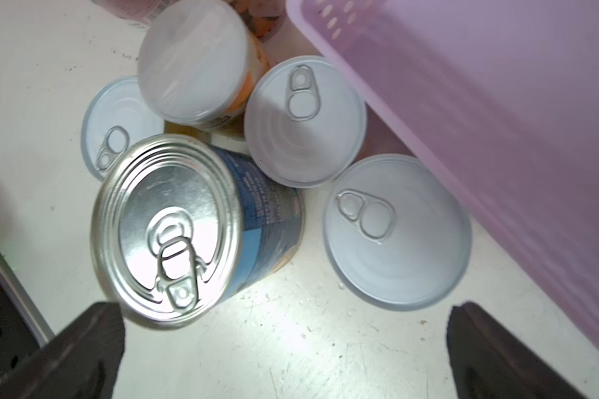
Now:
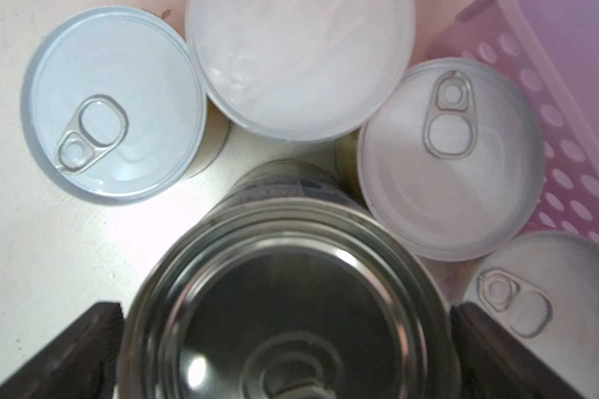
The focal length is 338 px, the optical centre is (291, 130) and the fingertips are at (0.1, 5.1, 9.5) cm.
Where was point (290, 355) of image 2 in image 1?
[167, 221]
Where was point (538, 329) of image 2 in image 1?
[386, 232]
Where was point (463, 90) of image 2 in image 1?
[307, 76]
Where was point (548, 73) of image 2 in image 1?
[328, 54]
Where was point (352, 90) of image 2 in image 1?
[216, 84]
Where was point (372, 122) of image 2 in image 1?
[253, 106]
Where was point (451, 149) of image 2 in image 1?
[304, 114]
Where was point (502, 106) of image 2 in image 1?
[335, 80]
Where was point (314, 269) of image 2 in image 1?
[175, 173]
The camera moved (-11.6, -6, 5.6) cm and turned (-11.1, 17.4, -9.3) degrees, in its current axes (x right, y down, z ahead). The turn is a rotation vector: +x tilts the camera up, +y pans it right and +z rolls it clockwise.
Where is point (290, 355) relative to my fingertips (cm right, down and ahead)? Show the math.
Same point in image 1: (167, 221)
Lens distortion: small
Without the rotation = (167, 221) rotated by (11.1, -17.4, 9.3) degrees = (27, 130)
Disparity in x = 27 - 290 = -263 px
Pixels from centre = 27 - 291 = -264 px
Depth = (focal length · move right - pixels from centre · move ahead) / disparity = (338 · (-11.6) - (-264) · 5.6) / (-263) = (-3920.8 - (-1478.4)) / (-263) = -2442.4 / (-263) = 9.3 cm
Right of the camera ≈ 0.0 cm
Down from the camera ≈ 5.8 cm
From the fingertips = (right, down, depth) - fingertips = (0.0, 5.8, 9.3) - (0.1, 5.1, 9.5) = (-0.1, 0.7, -0.2) cm
Between the fingers? yes
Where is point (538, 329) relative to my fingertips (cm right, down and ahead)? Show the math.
Same point in image 1: (386, 232)
Lens distortion: small
Without the rotation = (386, 232) rotated by (11.1, -17.4, 9.3) degrees = (268, 166)
Disparity in x = 268 - 538 = -270 px
Pixels from centre = 268 - 291 = -23 px
Depth = (focal length · move right - pixels from centre · move ahead) / disparity = (338 · (-11.6) - (-23) · 5.6) / (-270) = (-3920.8 - (-128.8)) / (-270) = -3792 / (-270) = 14.0 cm
Right of the camera ≈ 10.3 cm
Down from the camera ≈ 7.7 cm
From the fingertips = (right, down, depth) - fingertips = (10.3, 7.7, 14.0) - (0.1, 5.1, 9.5) = (10.2, 2.6, 4.5) cm
Between the fingers? no
